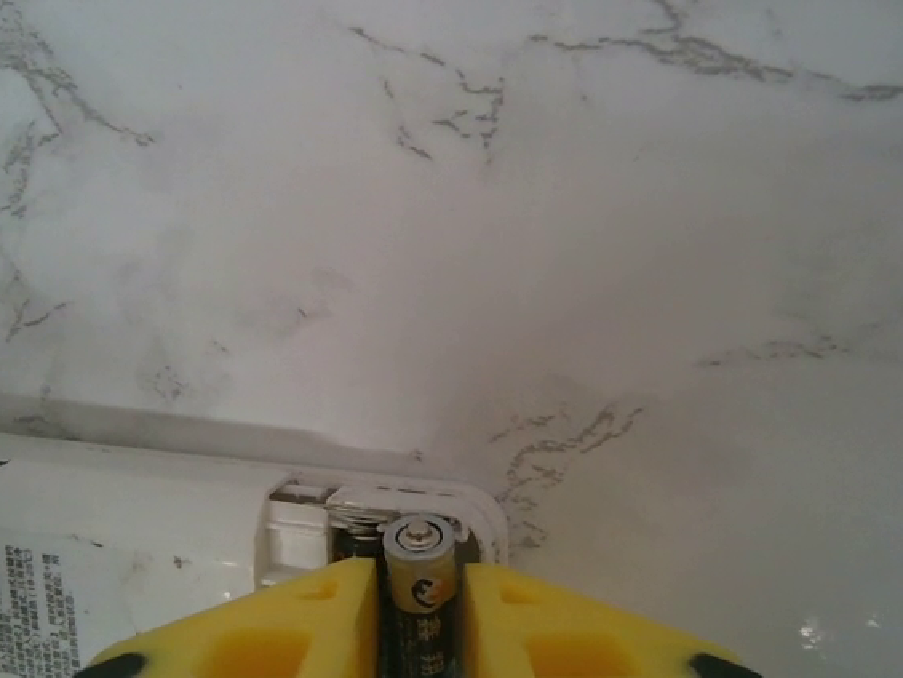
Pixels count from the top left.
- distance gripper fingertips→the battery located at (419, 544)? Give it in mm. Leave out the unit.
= 12
